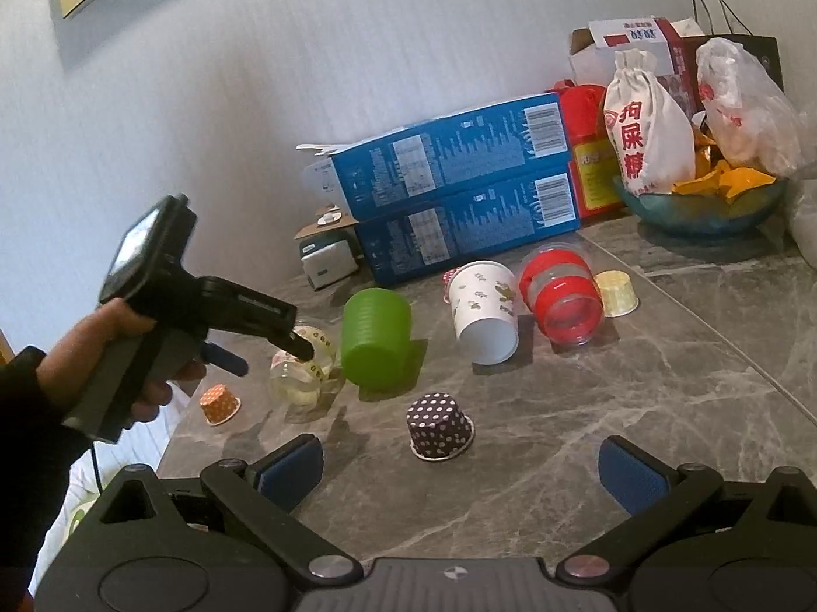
> Grasp planning: width of the upside-down dark dotted paper cup near column 438, row 425? Use millimeters. Reply in plain English.
The span of the upside-down dark dotted paper cup near column 438, row 425 from edge to edge is 48 millimetres.
> How far is the upside-down dark dotted paper cup near column 438, row 425 from where the picture was taken? Use millimeters. Reply in plain English.
The z-distance from the camera to the upside-down dark dotted paper cup near column 438, row 425 is 294 millimetres.
